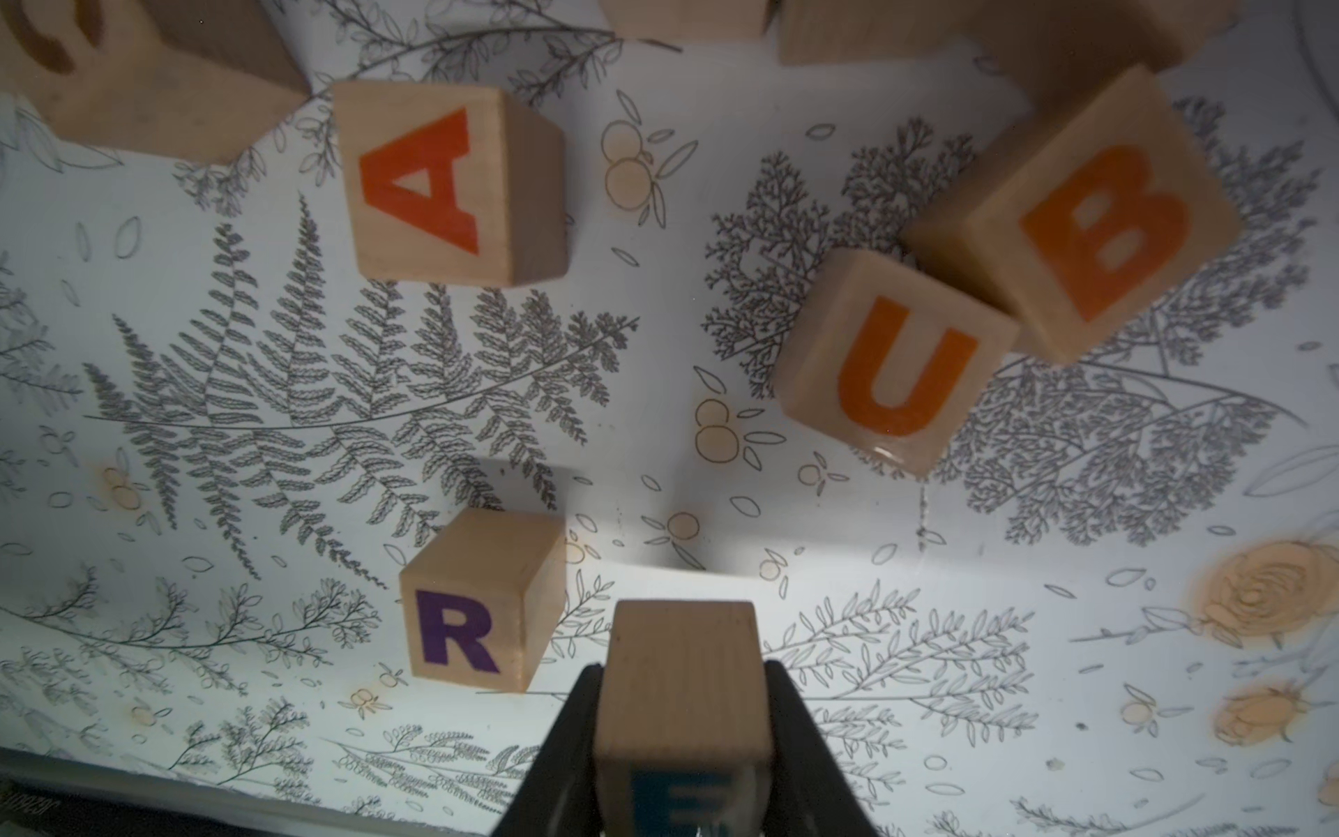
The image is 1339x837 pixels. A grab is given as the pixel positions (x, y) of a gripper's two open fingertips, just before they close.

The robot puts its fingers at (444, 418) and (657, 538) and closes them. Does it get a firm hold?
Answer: No

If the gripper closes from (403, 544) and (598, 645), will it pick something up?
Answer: Yes

